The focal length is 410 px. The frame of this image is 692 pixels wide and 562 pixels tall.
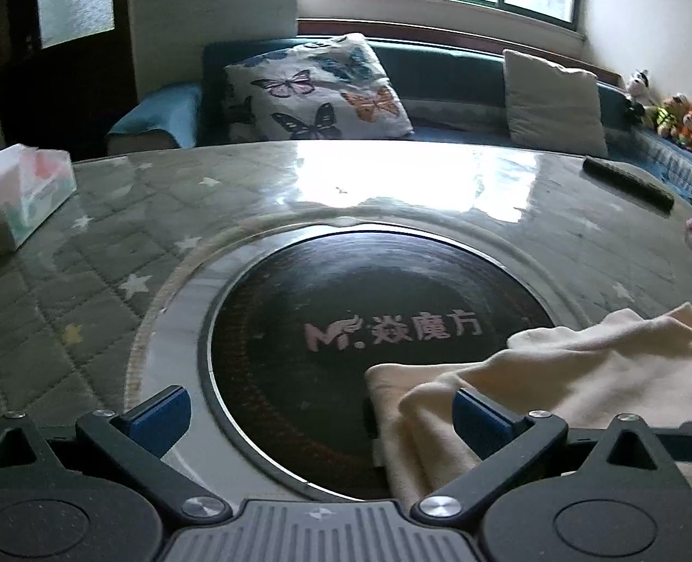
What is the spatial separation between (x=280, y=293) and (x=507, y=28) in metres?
2.793

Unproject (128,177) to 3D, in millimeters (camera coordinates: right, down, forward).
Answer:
(-251, -123, 416)

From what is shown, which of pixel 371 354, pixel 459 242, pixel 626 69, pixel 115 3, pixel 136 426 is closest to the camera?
pixel 136 426

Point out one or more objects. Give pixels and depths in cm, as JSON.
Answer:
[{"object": "round table", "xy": [46, 301], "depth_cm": 24.6}]

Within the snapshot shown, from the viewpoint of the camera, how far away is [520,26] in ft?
7.145

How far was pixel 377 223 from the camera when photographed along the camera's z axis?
35.6cm

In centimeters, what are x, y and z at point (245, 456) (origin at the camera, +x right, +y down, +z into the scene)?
(-4.7, 8.4, 17.9)

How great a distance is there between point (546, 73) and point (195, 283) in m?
2.005

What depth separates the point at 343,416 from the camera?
202 millimetres

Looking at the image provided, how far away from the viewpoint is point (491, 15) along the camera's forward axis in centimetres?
212.7

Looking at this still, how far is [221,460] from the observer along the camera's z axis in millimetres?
175

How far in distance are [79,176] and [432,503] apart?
1.743 ft

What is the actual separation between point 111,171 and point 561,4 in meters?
3.224

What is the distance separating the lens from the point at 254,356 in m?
0.230

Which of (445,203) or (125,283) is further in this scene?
(445,203)

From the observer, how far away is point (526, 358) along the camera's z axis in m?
0.202

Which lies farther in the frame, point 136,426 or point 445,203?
point 445,203

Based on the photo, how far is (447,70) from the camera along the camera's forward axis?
1662 millimetres
